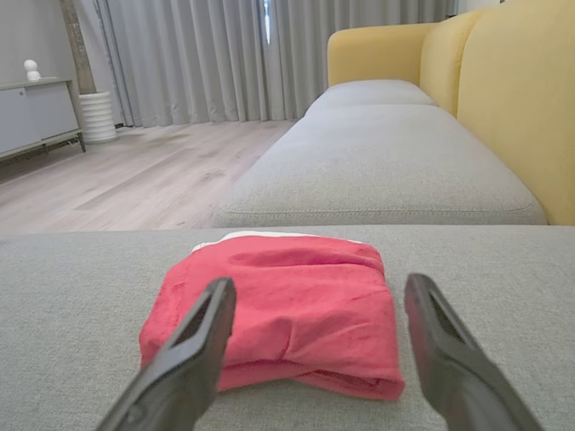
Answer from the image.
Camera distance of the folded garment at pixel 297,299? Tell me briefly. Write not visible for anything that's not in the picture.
0.25 metres from the camera.
